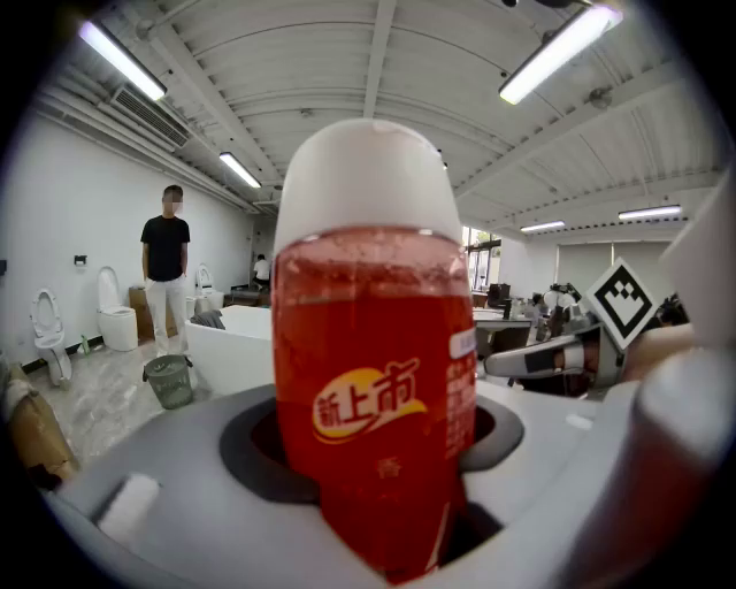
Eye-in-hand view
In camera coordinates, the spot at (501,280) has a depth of 18.7 ft.
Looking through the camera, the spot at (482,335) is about 4.8 ft away.
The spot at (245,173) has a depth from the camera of 6.8 ft.
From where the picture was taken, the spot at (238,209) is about 12.0 ft away.
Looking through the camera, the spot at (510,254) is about 17.4 ft away.
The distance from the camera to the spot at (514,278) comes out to 16.9 ft.
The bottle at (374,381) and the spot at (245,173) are 11.2 ft apart.
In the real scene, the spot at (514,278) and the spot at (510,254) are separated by 3.0 ft, point to point.
